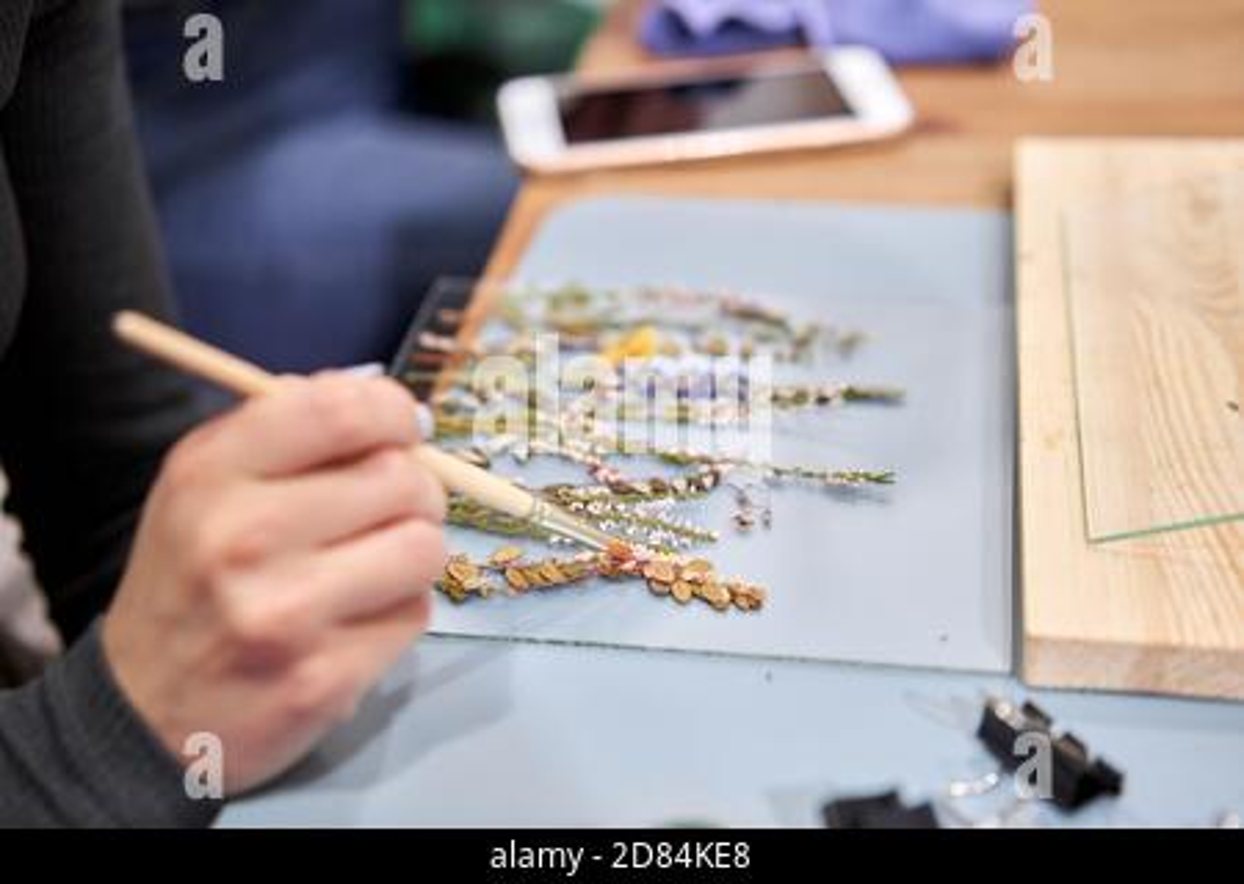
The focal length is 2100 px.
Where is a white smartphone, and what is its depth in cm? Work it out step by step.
Location: (703, 114)
Endpoints: (504, 131), (902, 92)
Apparent size = √((902 − 504)² + (131 − 92)²) = 400 px
Real size ≈ 15.1 cm
Depth = focal length × real size / apparent size = 2100 × 15.1 / 400 = 79.3 cm
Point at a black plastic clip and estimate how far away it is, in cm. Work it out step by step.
Location: (1062, 752)
Endpoints: (985, 711), (1118, 794)
Apparent size = √((1118 − 985)² + (794 − 711)²) = 157 px
Real size ≈ 3.6 cm
Depth = focal length × real size / apparent size = 2100 × 3.6 / 157 = 48.2 cm
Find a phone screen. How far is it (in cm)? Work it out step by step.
Location: (700, 106)
Endpoints: (562, 117), (841, 95)
Apparent size = √((841 − 562)² + (117 − 95)²) = 280 px
Real size ≈ 10.7 cm
Depth = focal length × real size / apparent size = 2100 × 10.7 / 280 = 80.2 cm
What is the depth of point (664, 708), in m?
0.504
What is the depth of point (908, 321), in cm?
63.8
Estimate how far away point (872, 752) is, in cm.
49.4
